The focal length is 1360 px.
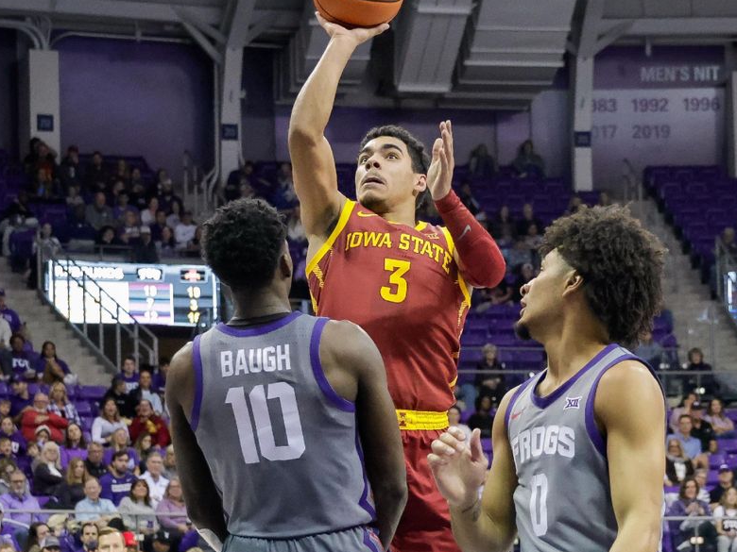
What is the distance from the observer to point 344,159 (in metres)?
23.9

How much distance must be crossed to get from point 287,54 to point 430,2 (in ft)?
10.5

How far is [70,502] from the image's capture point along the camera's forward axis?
11.2m

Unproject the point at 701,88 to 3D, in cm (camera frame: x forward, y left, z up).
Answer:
(2498, -610, 344)

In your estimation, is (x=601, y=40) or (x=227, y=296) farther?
(x=601, y=40)

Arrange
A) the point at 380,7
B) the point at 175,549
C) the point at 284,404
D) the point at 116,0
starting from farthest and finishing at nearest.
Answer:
the point at 116,0
the point at 175,549
the point at 380,7
the point at 284,404

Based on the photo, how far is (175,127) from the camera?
23.3 metres

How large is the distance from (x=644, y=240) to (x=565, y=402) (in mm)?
528

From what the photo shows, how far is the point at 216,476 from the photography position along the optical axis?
395 centimetres

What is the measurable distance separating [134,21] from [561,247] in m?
18.8

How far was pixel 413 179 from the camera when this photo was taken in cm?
555

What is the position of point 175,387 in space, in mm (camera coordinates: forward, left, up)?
(3933, 557, -321)

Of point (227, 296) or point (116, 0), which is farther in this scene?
point (116, 0)

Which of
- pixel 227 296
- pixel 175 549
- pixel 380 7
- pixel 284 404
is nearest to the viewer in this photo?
pixel 284 404

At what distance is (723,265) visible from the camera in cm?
1923

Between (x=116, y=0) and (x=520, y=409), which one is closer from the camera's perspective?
(x=520, y=409)

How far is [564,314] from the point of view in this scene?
3895mm

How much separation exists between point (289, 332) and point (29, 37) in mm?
19358

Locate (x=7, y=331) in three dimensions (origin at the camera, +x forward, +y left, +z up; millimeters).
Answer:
(15518, 4113, -634)

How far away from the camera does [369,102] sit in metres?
23.6

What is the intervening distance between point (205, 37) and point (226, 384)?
19105mm

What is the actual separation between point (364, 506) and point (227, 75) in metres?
18.8

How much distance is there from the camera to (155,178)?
2123cm
